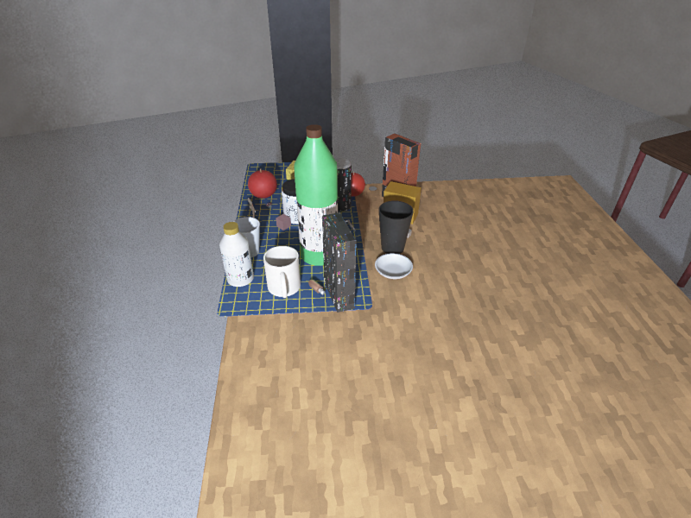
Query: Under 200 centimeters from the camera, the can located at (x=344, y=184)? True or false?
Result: true
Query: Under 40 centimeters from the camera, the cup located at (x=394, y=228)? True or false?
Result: false
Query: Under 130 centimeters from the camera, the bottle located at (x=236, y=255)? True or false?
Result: true
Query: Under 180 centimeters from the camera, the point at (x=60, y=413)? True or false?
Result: true
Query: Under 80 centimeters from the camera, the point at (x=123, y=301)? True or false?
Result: false
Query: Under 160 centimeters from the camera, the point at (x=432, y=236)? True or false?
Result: true
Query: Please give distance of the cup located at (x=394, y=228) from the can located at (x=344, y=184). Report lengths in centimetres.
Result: 21.9
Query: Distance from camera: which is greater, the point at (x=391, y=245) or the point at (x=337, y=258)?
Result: point at (x=391, y=245)
